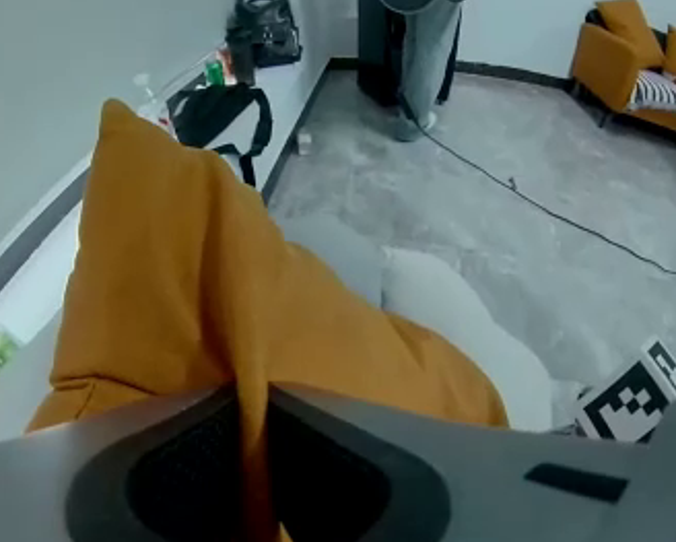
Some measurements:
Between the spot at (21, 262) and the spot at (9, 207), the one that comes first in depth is the spot at (9, 207).
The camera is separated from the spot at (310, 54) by 140.5cm.
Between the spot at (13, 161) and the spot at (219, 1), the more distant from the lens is the spot at (219, 1).
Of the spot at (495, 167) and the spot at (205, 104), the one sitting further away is the spot at (495, 167).
